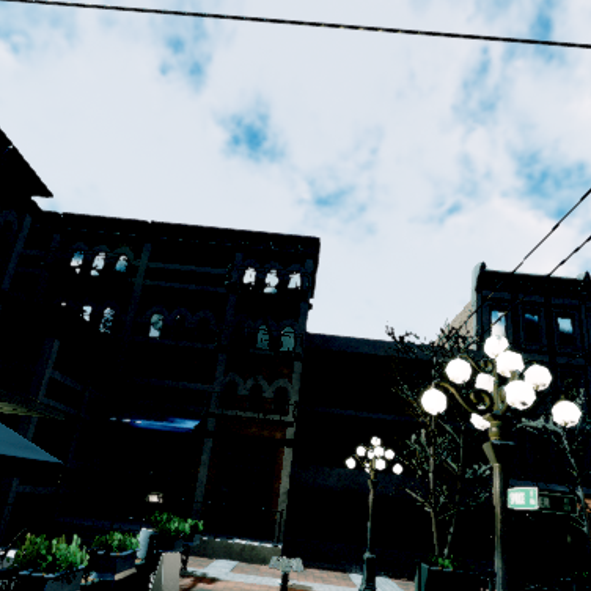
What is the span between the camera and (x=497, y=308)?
2453 cm

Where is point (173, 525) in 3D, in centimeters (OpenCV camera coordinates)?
(-242, 461, 992)

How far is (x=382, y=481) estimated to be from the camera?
20182mm

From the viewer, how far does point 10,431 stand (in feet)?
19.8

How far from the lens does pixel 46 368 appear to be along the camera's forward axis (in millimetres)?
14654

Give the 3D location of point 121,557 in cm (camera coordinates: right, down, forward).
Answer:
(-231, 350, 662)

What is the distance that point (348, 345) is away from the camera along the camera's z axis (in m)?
22.5

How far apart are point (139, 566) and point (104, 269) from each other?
13362 millimetres

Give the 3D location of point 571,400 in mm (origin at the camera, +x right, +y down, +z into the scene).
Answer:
(12631, 4851, 22911)

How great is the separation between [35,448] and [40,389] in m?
9.55

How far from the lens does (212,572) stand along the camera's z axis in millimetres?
12438

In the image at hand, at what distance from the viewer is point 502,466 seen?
4.68 metres

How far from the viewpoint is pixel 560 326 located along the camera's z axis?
24280mm

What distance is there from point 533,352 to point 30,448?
22818 millimetres

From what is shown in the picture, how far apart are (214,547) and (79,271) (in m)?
12.7

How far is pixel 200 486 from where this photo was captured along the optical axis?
18026 millimetres

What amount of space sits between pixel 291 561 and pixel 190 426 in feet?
21.6
